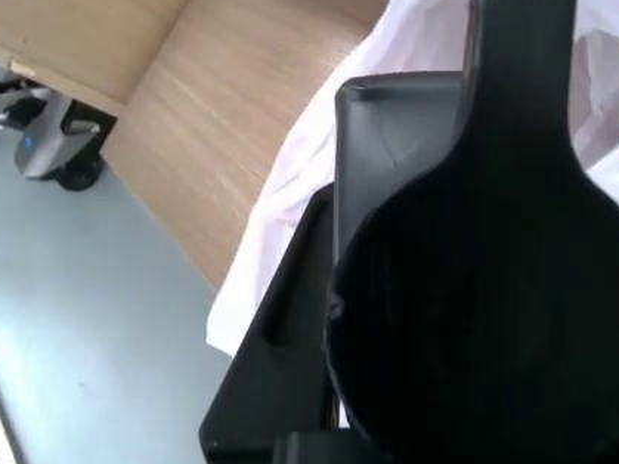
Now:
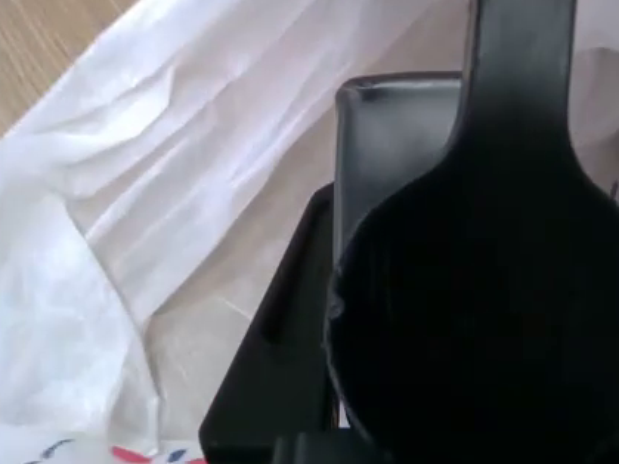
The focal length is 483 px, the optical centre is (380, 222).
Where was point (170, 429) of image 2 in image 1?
hidden
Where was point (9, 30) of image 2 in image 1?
[223, 144]
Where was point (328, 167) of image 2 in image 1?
hidden
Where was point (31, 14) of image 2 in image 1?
[232, 129]
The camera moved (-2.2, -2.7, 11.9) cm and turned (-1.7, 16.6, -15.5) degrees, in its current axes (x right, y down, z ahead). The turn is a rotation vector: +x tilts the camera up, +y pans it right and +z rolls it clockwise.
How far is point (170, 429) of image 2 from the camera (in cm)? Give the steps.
In image 1: hidden, so can't triangulate
Depth by eye ~ 20.7 cm
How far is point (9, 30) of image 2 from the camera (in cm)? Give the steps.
In image 1: (223, 144)
Lens distortion: too large to triangulate
Depth by eye ~ 31.4 cm
